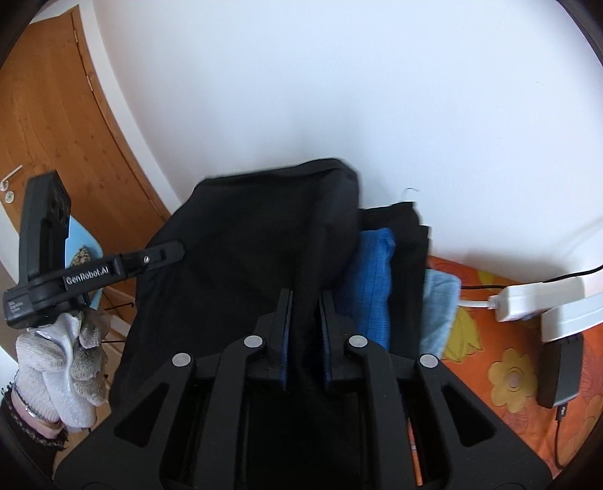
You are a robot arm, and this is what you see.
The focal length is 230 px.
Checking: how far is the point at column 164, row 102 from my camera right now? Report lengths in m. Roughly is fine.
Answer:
0.47 m
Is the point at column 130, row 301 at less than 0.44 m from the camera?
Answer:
No
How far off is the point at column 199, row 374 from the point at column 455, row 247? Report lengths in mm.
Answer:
265 mm
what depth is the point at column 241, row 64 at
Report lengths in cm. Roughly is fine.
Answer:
24 cm
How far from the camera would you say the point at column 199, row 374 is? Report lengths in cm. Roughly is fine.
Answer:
6 cm
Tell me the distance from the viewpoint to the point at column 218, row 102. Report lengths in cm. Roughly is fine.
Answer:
33 cm
